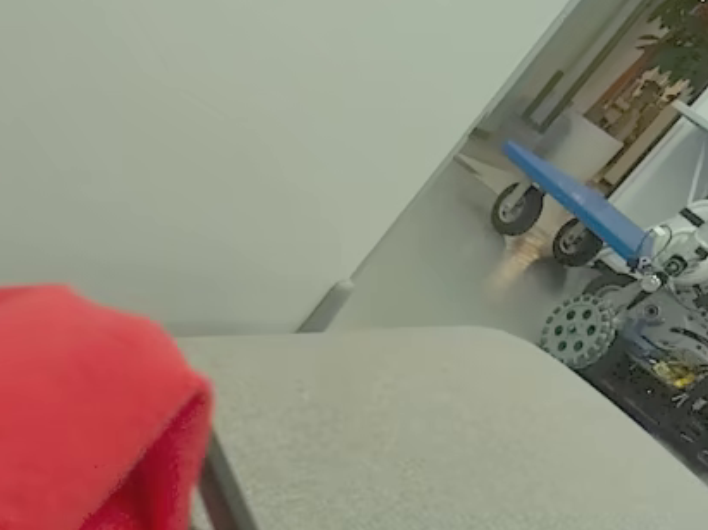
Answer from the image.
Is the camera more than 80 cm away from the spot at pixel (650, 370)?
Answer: yes
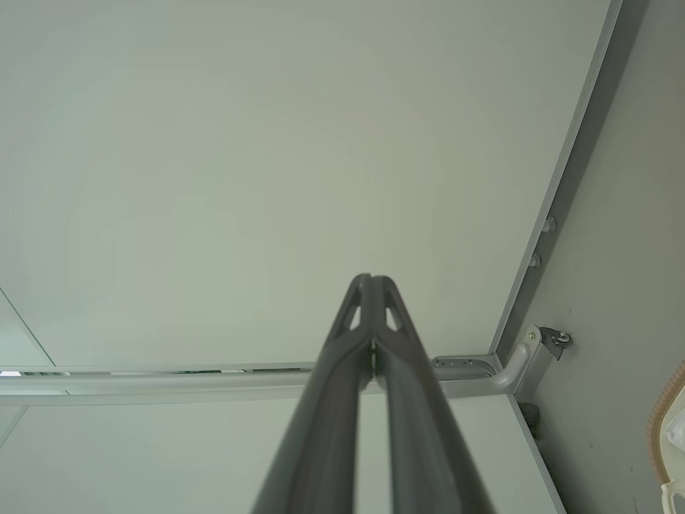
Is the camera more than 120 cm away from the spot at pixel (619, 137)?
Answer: no
